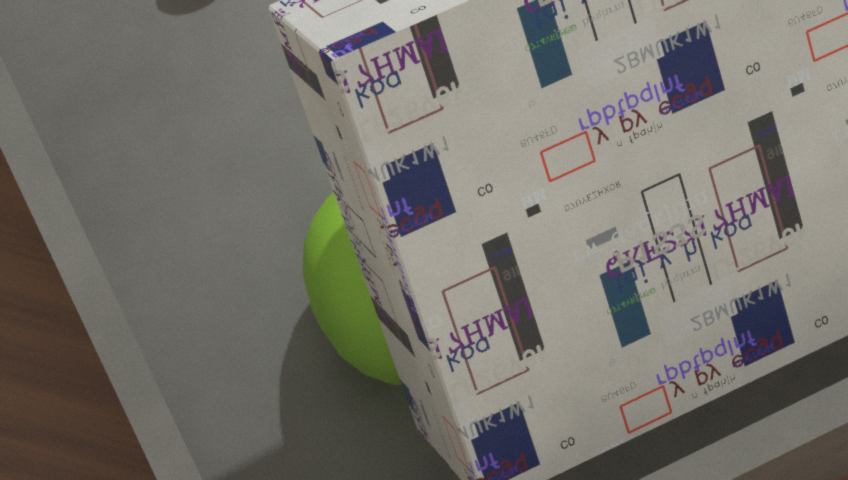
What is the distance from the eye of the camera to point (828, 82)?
84.4 centimetres

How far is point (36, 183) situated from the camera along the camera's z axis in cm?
85.7

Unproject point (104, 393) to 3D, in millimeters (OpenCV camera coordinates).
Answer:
(-113, 54, 961)

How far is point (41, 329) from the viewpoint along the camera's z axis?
968 mm

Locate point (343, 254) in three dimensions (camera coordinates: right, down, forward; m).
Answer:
(-0.027, 0.005, 0.900)

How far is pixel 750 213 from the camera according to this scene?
0.850 meters

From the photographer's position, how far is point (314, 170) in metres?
0.981

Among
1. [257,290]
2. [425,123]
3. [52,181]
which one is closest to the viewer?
[425,123]

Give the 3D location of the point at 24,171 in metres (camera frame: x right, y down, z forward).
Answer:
(-0.126, -0.022, 0.859)

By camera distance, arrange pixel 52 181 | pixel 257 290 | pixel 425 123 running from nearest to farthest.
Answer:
1. pixel 425 123
2. pixel 52 181
3. pixel 257 290

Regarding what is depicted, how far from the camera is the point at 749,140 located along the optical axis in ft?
2.760

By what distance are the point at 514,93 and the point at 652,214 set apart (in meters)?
0.064

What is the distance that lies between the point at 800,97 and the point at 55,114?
0.290 meters

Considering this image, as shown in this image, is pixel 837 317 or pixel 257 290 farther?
pixel 257 290

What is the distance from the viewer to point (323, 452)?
3.122 feet

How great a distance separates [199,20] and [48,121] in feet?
0.219

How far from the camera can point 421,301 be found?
32.27 inches

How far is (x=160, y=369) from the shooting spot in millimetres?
960

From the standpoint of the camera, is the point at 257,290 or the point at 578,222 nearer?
the point at 578,222

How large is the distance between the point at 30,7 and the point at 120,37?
1.40 inches

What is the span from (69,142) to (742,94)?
0.891ft

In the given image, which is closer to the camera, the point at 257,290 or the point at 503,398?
the point at 503,398

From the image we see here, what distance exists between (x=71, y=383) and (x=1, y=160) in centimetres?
8.8
